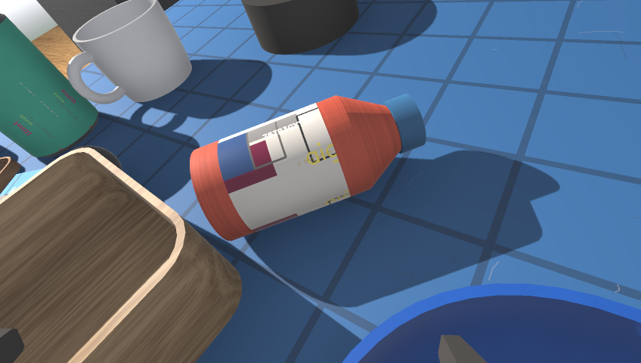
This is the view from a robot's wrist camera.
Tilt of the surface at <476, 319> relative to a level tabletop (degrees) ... 79
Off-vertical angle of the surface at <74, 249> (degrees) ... 89
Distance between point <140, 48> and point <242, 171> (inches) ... 8.9
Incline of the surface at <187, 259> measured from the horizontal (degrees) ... 90
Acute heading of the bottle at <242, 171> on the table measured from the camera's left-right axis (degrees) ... 14
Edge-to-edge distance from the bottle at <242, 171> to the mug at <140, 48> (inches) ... 7.0
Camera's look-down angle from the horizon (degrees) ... 48
